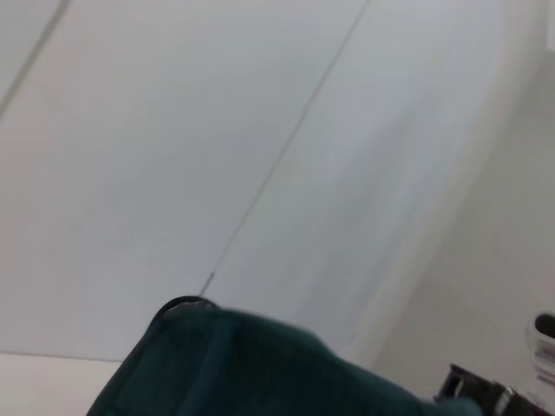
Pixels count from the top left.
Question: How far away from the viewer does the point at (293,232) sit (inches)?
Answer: It's about 33.1 in away.

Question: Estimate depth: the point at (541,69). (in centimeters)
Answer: Estimated at 160.0 cm.

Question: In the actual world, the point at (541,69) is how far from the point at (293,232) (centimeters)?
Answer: About 117.6 cm.

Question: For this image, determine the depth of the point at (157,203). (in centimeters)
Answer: Estimated at 58.2 cm.

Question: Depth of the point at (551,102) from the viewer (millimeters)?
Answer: Maybe 1572 mm.

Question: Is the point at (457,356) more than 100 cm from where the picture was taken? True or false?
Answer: true

